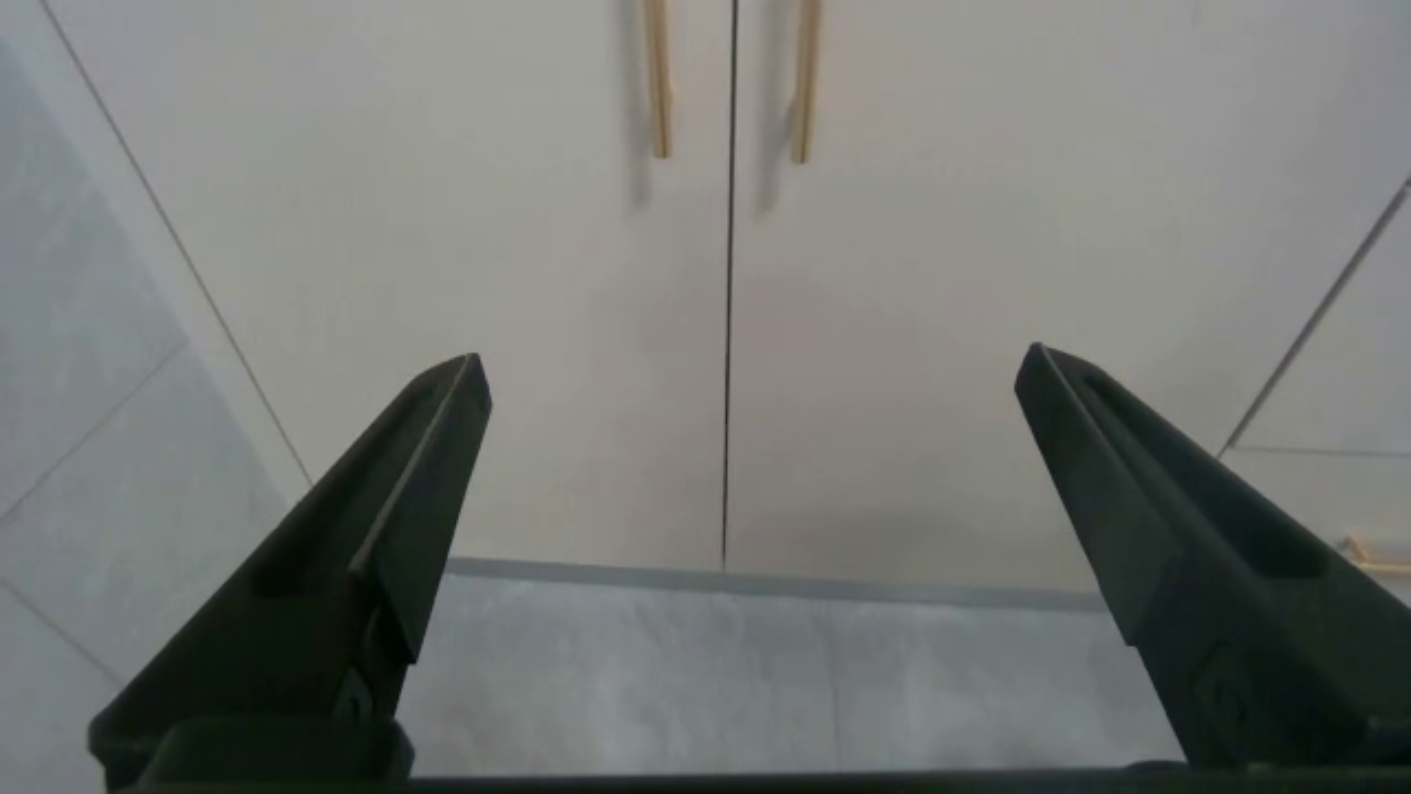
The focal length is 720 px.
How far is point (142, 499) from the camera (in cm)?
55.1
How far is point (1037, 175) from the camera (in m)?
0.419
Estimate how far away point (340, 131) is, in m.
0.428
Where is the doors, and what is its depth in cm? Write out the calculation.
Location: (993, 265)
Edges: (737, 287), (1321, 298)
Apparent span = √((1321 − 737)² + (298 − 287)²) = 584 px
Physical span ≈ 38.1 cm
Depth = focal length × physical span / apparent span = 720 × 38.1 / 584 = 47.0 cm
